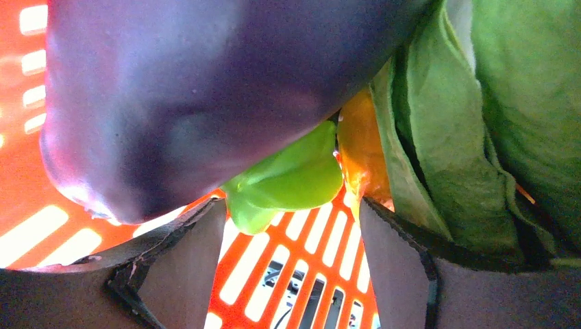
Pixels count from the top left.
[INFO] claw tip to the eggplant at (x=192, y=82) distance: 9.4 centimetres.
